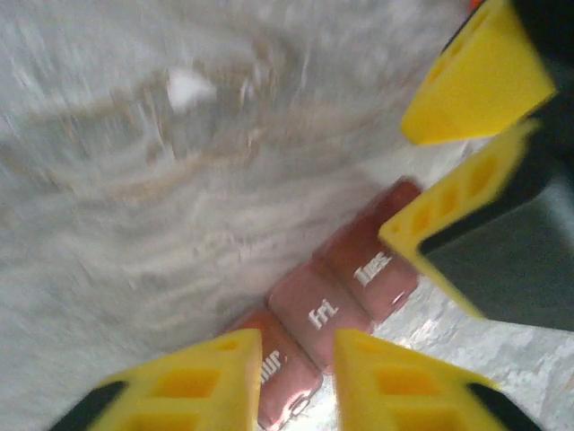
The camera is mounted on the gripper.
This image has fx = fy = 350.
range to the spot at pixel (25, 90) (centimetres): 14.3
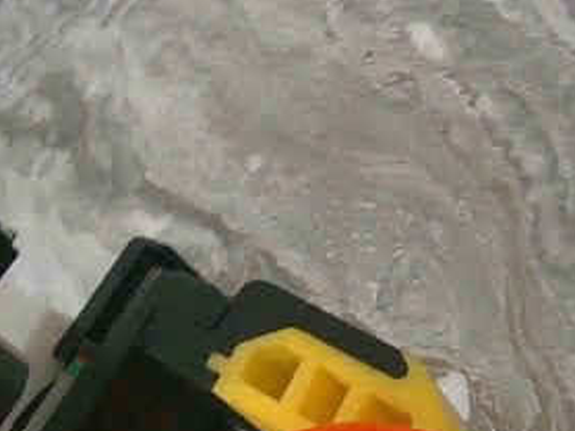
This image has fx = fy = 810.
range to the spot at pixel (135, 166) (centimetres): 51.2
